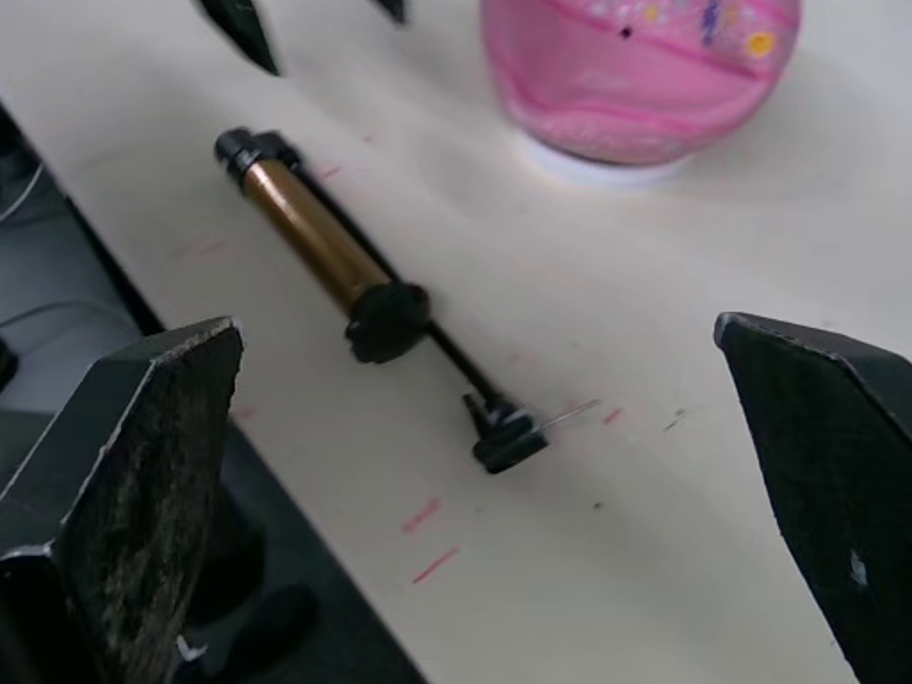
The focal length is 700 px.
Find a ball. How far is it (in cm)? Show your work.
Position in the image: (642, 6)
Opposite edges: (480, 19), (800, 19)
Apparent size = 800 - 480 = 320 px
True size ~ 16.7 cm
Depth = focal length * true size / apparent size = 700 * 16.7 / 320 = 36.5 cm
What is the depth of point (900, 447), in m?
0.065
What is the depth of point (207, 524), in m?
0.085
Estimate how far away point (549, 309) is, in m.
0.359
